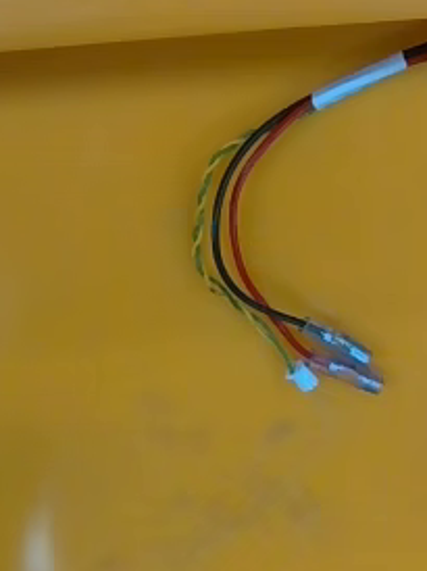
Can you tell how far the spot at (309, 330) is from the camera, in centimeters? 22.5
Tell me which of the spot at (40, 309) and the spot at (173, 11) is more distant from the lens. spot at (40, 309)
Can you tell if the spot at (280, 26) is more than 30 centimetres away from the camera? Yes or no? No
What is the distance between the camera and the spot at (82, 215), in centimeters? 22.1
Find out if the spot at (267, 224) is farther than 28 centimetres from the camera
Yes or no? No
